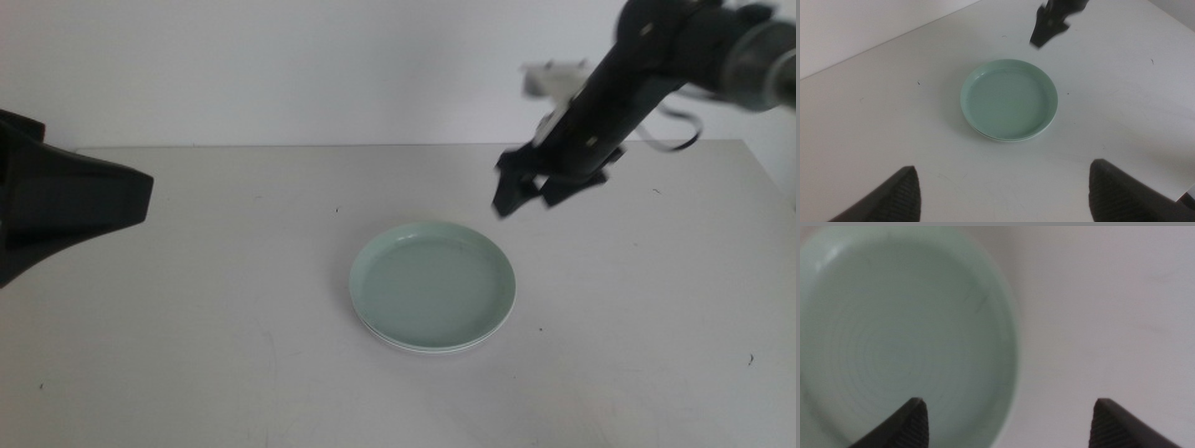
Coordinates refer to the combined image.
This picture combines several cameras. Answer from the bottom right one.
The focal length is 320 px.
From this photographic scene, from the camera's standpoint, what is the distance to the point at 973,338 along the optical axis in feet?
0.693

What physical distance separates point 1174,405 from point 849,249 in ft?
0.754

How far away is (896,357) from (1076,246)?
0.138 meters

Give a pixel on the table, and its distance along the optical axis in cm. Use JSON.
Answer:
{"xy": [1120, 299], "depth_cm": 19.6}

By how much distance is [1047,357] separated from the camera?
0.207 metres

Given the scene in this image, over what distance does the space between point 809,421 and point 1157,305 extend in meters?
0.245

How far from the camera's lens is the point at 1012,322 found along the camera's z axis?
0.668 ft

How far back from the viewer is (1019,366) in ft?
0.664

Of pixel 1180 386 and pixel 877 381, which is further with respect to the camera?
pixel 877 381

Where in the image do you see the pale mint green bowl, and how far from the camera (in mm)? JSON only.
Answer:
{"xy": [891, 342], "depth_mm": 221}

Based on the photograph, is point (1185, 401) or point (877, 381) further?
point (877, 381)

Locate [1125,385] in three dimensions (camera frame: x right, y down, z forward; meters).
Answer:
(0.077, 0.029, 0.198)

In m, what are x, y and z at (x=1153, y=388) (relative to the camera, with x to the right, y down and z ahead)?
(0.093, 0.031, 0.196)

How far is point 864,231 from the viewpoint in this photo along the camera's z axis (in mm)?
214

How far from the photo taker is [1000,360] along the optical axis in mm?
207

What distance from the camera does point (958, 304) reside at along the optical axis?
21.0 cm

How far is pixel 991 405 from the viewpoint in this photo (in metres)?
0.208

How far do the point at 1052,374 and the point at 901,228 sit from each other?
139mm
